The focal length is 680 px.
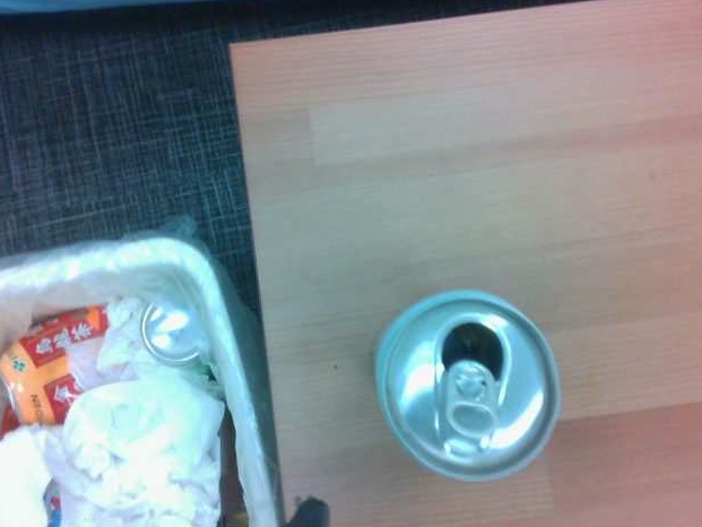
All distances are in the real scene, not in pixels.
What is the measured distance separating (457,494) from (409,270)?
0.115 metres

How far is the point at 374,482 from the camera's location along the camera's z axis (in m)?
0.347

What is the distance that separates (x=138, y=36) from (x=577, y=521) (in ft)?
2.527

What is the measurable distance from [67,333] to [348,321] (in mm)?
304

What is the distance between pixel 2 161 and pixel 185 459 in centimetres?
53.7

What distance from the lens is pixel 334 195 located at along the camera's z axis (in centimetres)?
36.2

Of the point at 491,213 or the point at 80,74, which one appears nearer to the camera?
the point at 491,213

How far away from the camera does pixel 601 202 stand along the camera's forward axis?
1.193 feet

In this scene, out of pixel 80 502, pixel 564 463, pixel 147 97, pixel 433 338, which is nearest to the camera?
pixel 433 338

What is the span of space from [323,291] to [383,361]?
14.7 cm

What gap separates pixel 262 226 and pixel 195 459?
24.2 centimetres

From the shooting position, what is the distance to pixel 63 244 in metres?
0.852

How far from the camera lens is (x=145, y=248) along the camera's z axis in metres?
0.439

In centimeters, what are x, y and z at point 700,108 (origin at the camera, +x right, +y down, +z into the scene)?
(18.7, -8.4, 37.0)

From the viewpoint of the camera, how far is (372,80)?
0.370 m

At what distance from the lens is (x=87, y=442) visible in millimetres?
517

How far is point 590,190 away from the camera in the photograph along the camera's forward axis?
1.195 ft

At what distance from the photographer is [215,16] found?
87.3 centimetres

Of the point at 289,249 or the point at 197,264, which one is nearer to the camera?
the point at 289,249

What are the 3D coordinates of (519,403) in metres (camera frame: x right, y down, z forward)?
(0.052, 0.043, 0.212)

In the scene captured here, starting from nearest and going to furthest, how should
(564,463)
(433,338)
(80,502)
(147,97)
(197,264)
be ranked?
(433,338), (564,463), (197,264), (80,502), (147,97)

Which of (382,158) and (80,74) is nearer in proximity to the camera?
(382,158)

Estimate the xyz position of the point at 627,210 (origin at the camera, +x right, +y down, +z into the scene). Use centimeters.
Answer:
(14.6, -2.8, 36.3)
